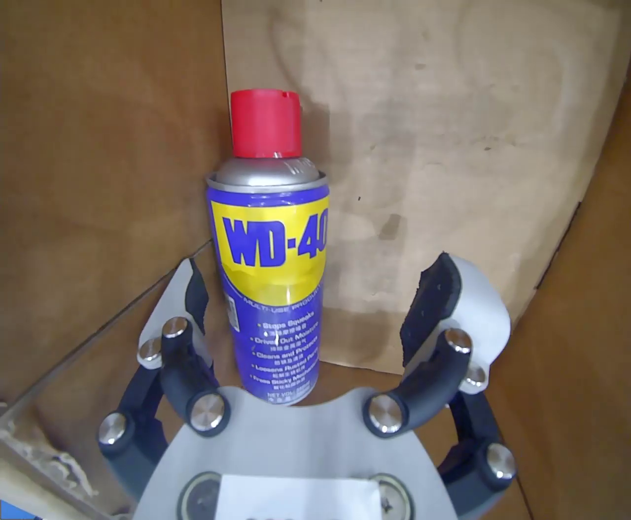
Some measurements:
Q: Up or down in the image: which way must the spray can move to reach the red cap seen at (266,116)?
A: up
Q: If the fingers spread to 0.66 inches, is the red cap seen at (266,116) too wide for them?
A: yes
